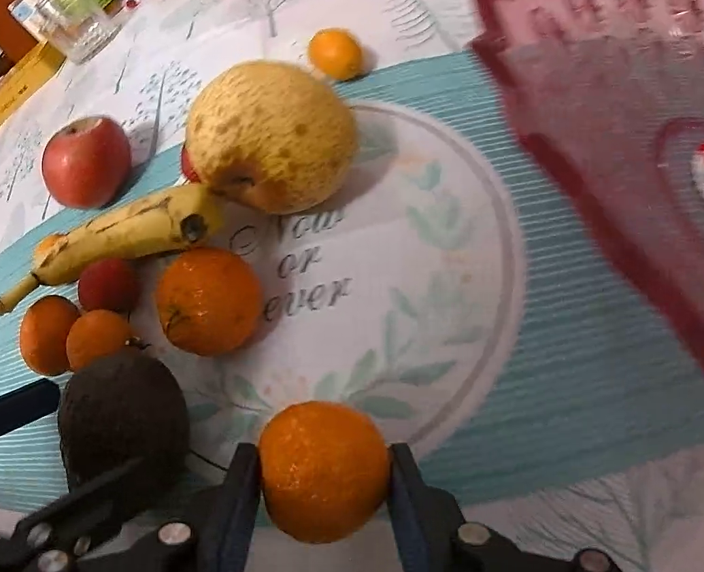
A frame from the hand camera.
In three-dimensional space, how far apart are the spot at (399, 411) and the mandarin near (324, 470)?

6.0 cm

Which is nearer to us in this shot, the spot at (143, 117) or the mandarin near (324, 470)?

the mandarin near (324, 470)

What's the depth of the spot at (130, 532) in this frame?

15.2 cm

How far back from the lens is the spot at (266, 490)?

9.7 cm

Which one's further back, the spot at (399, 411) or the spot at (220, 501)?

the spot at (399, 411)

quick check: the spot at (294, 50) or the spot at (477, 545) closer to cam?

the spot at (477, 545)

